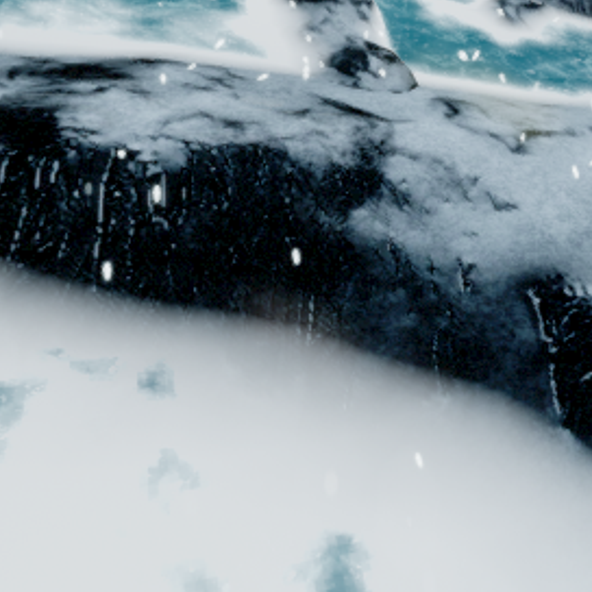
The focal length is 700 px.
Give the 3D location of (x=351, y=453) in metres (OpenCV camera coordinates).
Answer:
(0.35, 0.88, 4.14)

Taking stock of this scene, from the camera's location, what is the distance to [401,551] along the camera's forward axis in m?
3.89

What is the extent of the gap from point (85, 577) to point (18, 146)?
265 cm

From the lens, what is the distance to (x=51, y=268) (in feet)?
14.7

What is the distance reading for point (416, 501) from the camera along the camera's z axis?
159 inches

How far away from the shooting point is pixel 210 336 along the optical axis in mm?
4409

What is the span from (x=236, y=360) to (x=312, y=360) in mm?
451

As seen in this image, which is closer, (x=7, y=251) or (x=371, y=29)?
(x=7, y=251)

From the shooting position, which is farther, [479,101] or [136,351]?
[479,101]

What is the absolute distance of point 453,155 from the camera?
5692 millimetres

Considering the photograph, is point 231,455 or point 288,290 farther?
point 288,290

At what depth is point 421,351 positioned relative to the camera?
448 cm

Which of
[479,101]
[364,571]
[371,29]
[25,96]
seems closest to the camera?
[364,571]

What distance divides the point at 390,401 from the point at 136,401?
1.44m

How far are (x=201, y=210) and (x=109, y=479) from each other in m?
1.71

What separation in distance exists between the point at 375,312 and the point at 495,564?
1.63 metres

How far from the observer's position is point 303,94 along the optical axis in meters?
6.01

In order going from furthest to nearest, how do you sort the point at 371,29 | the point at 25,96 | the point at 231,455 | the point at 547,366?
the point at 371,29
the point at 25,96
the point at 547,366
the point at 231,455

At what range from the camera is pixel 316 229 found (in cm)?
483

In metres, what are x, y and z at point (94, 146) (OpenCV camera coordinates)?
(-1.28, -1.01, 4.80)

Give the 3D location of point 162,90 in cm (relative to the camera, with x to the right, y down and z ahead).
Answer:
(-100, -161, 549)

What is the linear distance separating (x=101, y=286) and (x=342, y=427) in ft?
5.46

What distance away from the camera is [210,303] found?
4.49m
